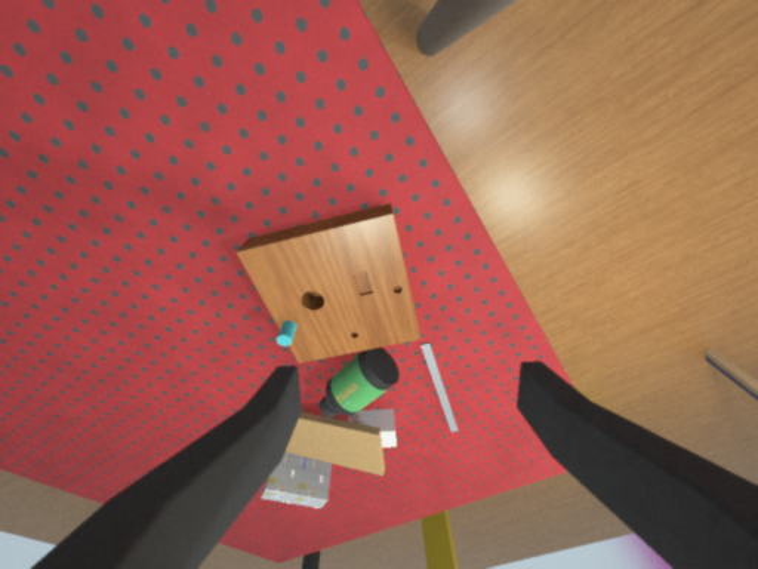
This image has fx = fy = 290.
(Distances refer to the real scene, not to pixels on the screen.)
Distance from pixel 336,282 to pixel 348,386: 6 inches
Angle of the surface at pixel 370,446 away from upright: 75°
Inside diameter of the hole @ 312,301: 1 inch
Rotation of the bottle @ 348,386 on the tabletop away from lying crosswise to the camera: 48°
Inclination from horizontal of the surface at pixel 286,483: 90°
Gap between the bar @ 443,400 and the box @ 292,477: 9 inches
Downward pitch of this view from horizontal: 58°
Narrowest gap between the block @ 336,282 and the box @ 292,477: 10 inches
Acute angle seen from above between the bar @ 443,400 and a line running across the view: 71°
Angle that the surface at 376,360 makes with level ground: 89°
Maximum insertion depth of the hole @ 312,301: 1 inch
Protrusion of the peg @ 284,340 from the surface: 1 inch
